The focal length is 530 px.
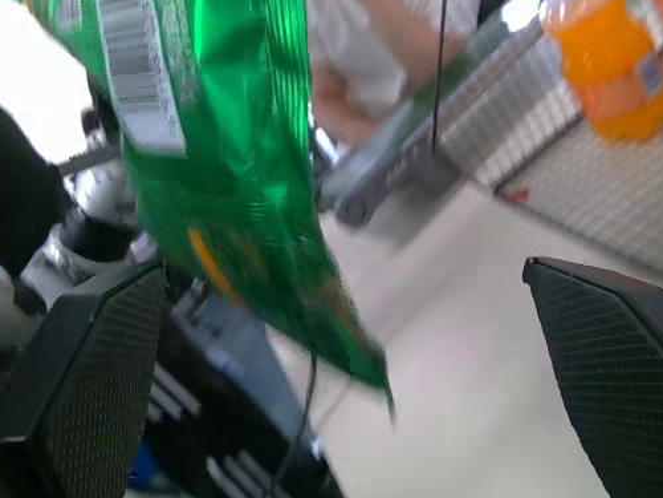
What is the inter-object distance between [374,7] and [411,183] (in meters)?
0.44

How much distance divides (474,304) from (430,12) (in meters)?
0.72

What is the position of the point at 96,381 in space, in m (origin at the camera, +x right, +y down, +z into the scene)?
(-0.031, 0.018, 0.067)

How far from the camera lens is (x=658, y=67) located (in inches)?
15.20

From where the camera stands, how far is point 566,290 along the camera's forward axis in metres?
0.09

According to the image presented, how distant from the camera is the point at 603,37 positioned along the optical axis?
1.229 feet

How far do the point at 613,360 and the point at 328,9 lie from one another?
0.94 metres

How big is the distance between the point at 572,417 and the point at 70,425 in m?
0.08

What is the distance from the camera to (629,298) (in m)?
0.08

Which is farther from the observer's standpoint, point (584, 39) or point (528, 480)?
point (584, 39)

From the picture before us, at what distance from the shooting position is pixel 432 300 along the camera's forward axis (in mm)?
439

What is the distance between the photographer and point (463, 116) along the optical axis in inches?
21.95

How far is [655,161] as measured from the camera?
393 mm

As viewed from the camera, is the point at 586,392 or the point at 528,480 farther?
the point at 528,480

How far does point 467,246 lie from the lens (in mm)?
464

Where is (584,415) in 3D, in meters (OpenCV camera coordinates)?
(0.041, 0.027, 0.087)
